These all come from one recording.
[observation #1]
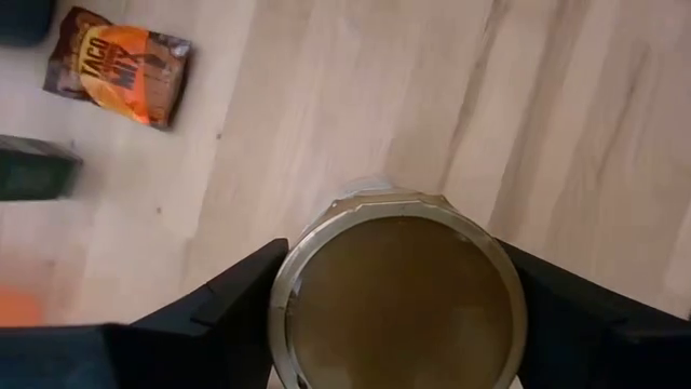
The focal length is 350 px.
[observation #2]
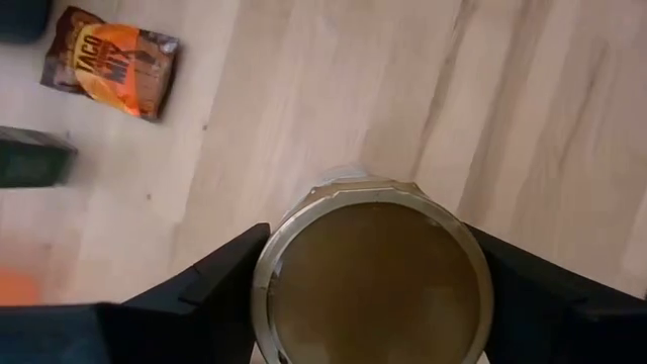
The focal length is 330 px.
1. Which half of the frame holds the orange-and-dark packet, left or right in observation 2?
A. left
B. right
A
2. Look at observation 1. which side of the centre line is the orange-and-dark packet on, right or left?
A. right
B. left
B
